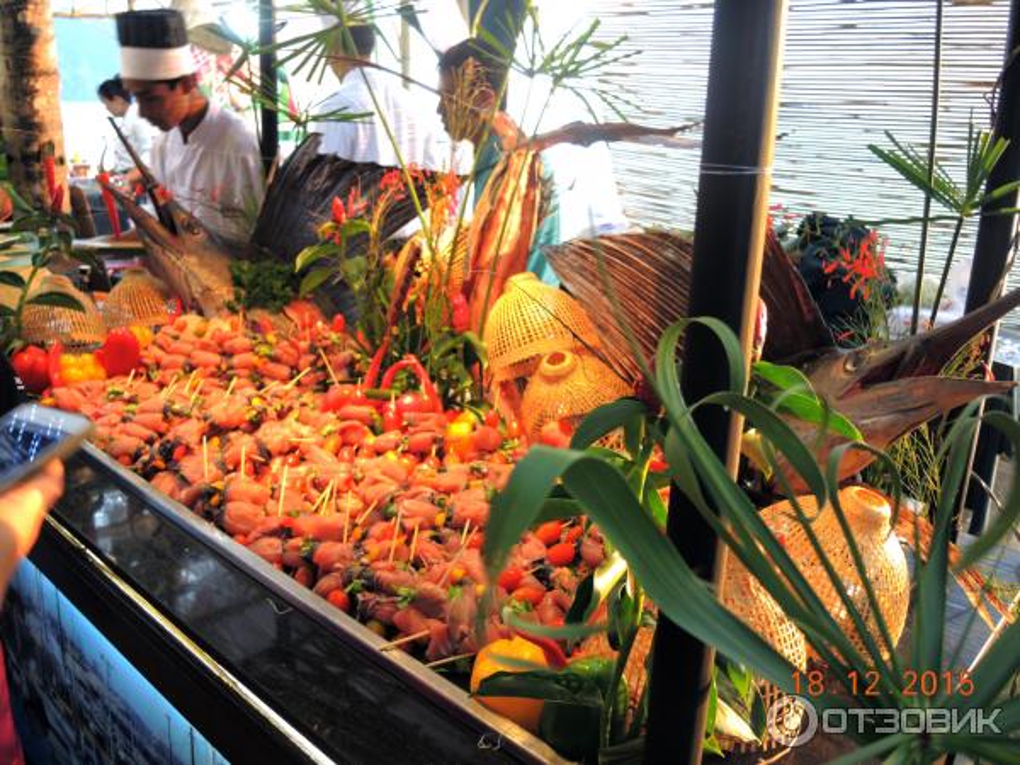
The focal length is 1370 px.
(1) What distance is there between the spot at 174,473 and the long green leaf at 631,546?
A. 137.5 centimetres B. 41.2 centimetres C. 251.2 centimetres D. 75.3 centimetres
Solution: A. 137.5 centimetres
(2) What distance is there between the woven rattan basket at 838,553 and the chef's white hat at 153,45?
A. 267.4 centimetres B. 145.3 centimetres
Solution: A. 267.4 centimetres
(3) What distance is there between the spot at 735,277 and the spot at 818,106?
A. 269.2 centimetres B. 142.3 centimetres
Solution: A. 269.2 centimetres
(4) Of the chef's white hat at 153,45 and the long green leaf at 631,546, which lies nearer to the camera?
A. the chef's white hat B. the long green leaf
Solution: B. the long green leaf
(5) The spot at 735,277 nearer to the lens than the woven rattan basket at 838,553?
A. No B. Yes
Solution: B. Yes
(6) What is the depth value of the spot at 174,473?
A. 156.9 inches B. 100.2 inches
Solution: B. 100.2 inches
